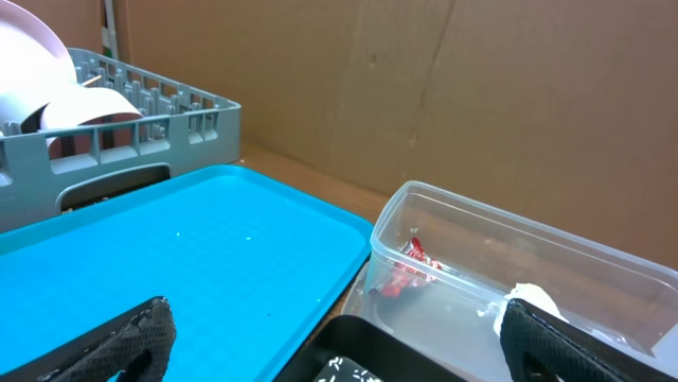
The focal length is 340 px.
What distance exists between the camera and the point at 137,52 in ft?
2.746

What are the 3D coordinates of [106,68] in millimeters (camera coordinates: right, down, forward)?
(-515, -271, 764)

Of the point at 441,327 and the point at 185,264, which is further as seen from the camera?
the point at 185,264

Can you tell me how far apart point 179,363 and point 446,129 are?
49.2cm

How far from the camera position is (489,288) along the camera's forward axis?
1.422 ft

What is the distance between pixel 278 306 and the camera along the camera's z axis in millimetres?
344

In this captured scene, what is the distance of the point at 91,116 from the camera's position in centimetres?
39.9

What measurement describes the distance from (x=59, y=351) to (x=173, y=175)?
0.508 m

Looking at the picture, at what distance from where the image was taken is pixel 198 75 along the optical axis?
77.3cm

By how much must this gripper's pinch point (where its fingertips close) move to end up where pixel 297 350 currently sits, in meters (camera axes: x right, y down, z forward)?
(-0.033, 0.105, 0.202)

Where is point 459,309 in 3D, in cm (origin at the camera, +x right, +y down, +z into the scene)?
(10.1, 9.8, 27.9)

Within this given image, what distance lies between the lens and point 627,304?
0.388 m

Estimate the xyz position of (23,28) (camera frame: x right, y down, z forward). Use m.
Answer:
(-0.448, -0.232, 0.491)

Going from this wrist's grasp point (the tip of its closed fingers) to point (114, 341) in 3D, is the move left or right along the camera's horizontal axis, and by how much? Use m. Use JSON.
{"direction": "left", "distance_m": 0.046}

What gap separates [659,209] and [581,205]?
0.091m

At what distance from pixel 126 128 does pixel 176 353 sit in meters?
0.304

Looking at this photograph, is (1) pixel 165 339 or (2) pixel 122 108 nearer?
(1) pixel 165 339

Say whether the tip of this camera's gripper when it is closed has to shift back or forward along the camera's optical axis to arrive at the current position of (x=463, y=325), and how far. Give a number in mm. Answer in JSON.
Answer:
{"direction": "forward", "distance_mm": 189}

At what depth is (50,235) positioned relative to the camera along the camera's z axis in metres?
0.361

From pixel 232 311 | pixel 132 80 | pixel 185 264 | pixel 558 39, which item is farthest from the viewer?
pixel 132 80

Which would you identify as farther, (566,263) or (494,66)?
(494,66)

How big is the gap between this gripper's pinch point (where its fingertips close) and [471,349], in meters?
0.248

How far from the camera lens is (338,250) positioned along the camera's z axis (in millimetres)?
450

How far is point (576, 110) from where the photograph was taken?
0.485 metres

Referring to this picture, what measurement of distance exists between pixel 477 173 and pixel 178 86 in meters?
0.586

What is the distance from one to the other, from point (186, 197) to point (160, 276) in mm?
167

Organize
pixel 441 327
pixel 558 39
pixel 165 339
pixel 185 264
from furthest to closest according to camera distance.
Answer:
pixel 558 39 > pixel 185 264 > pixel 441 327 > pixel 165 339
